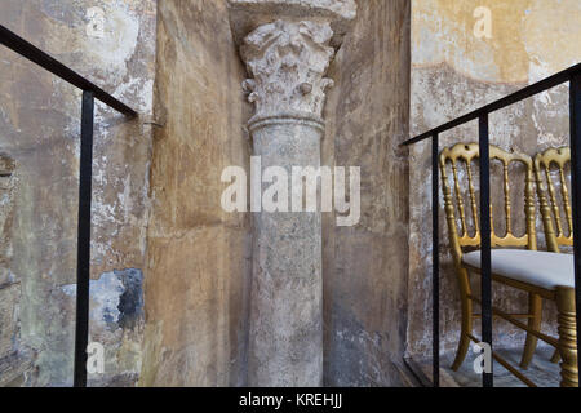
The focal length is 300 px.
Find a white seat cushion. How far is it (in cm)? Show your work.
Pixel: (530, 266)
Edges: (464, 256), (573, 274)
Size in the image = √((573 - 464)² + (274 - 256)²) = 110 px
Physical size ≈ 35.4 cm
Distance = focal length × physical size / size in the image = 300 × 35.4 / 110 = 96.5 cm
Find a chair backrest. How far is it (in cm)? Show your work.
Pixel: (460, 198)
Edges: (458, 143), (505, 245)
Size in the image = √((505 - 458)² + (245 - 143)²) = 112 px
Physical size ≈ 46.8 cm
Distance = focal length × physical size / size in the image = 300 × 46.8 / 112 = 125.4 cm
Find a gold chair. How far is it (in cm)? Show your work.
Pixel: (506, 260)
Edges: (462, 143), (563, 383)
Size in the image = √((563 - 462)² + (383 - 143)²) = 260 px
Physical size ≈ 87.9 cm
Distance = focal length × physical size / size in the image = 300 × 87.9 / 260 = 101.4 cm
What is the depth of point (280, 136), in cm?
135.7
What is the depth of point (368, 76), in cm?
149.3
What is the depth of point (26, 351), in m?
1.00
